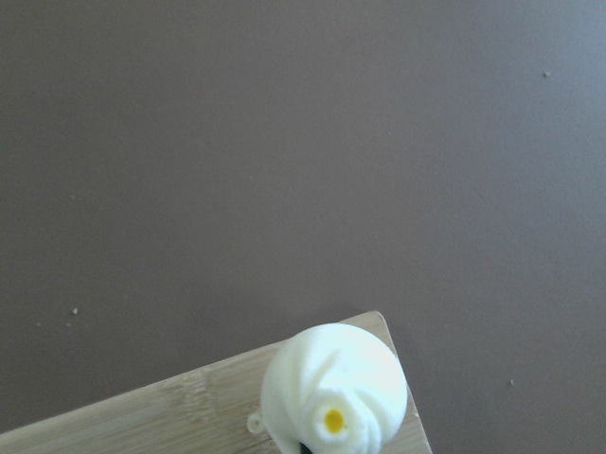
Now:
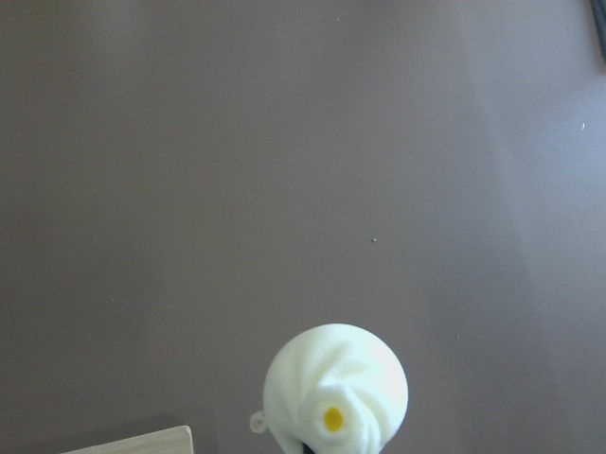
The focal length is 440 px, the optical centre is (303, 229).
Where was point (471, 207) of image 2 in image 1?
out of view
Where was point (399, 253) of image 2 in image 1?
[592, 102]
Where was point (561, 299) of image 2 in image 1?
out of view
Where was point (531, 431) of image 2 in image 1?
out of view
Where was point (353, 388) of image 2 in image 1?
moved
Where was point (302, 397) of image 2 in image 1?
moved
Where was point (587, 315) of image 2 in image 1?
out of view
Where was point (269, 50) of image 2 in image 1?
out of view
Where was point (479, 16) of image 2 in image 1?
out of view
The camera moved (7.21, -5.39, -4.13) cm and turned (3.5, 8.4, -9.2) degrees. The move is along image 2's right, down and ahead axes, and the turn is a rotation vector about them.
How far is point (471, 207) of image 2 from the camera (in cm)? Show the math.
Match in image 1: out of view, so can't triangulate
Depth ~ 37.5 cm
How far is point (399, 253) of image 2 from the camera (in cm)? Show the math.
Match in image 1: (592, 102)
Lens distortion: small
Without the rotation = (592, 102) rotated by (-3.5, -8.4, 9.2) degrees = (517, 178)
Parallax in x = 517 - 399 = 118 px
Pixels from centre = 517 - 303 = 214 px
Depth = (focal length * move right - pixels from centre * move ahead) / parallax = (440 * 7.21 - 214 * (-4.13)) / 118 = (3172.4 - (-883.82)) / 118 = 4056.22 / 118 = 34.4 cm
